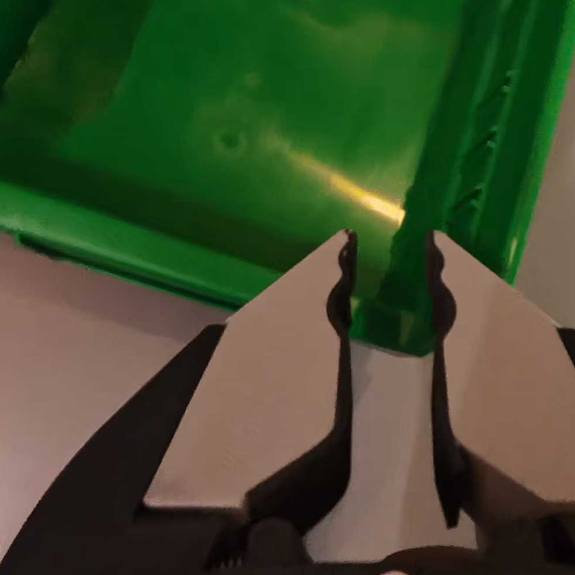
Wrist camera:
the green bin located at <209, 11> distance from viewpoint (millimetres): 233
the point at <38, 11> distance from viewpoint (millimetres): 227
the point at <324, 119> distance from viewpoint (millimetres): 227
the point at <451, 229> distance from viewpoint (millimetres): 162
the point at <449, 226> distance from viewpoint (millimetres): 165
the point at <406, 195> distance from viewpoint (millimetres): 222
